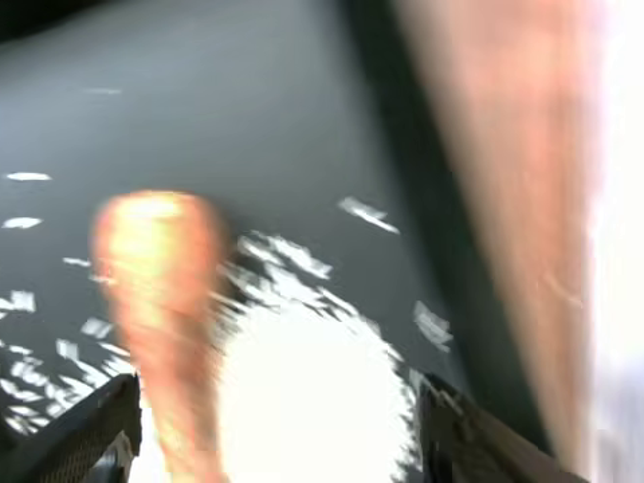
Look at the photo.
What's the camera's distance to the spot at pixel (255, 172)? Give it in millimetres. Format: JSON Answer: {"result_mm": 157}
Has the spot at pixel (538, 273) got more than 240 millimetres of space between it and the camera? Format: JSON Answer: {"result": false}
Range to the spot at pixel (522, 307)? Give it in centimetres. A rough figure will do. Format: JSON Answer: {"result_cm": 19}
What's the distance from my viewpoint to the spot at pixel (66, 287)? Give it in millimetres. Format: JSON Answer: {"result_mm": 146}
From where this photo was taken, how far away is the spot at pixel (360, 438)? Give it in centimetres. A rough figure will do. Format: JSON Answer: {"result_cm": 18}
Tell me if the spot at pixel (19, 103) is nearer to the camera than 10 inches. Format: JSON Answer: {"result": true}
